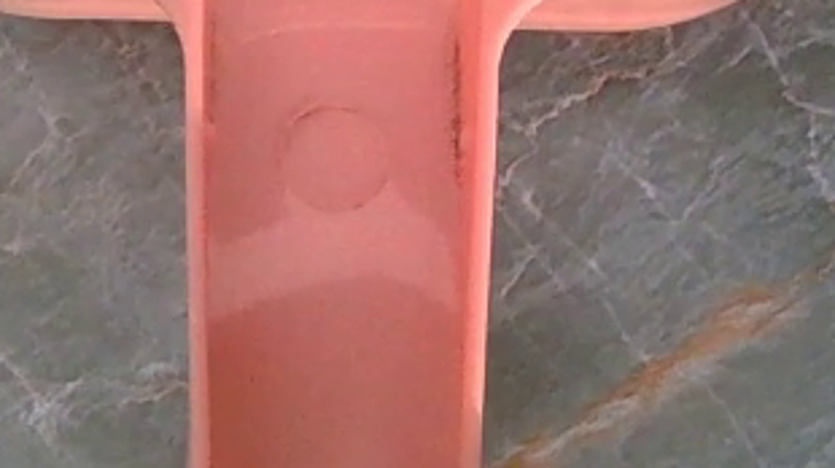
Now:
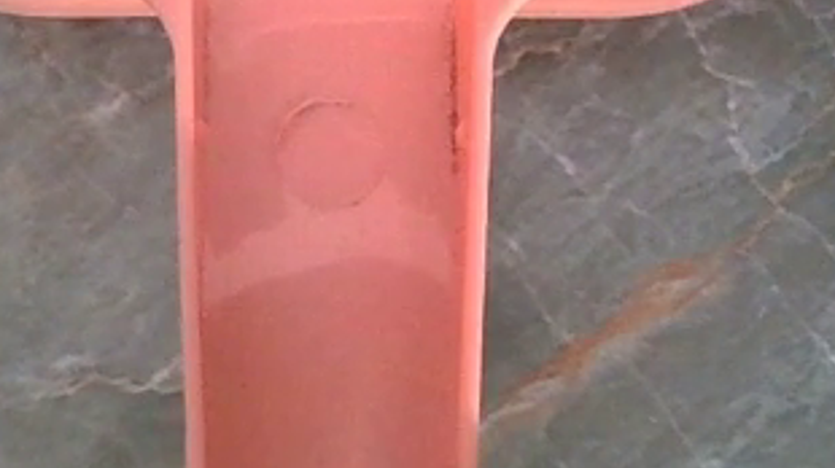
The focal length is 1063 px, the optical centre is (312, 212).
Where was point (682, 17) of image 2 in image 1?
[759, 45]
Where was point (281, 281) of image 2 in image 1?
moved
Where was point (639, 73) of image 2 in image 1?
[721, 100]
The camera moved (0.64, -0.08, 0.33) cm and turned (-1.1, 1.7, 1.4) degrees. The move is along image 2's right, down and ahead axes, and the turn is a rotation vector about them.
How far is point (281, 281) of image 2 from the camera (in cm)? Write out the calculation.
In image 1: it moved, so can't triangulate
Estimated depth ≈ 8.9 cm
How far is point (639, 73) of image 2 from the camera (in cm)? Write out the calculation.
In image 1: (721, 100)
Lens distortion: small
Corrected for the turn = (721, 100) rotated by (1.1, -1.7, -1.4) degrees = (683, 71)
Shift in x = 683 − 639 = 44 px
Pixels from centre = 683 − 312 = 371 px
Depth = (focal length × move right − pixels from centre × move ahead) ÷ shift = (1063 × 0.64 − 371 × 0.33) ÷ 44 = (680.32 − 122.43) ÷ 44 = 557.89 ÷ 44 = 12.7 cm
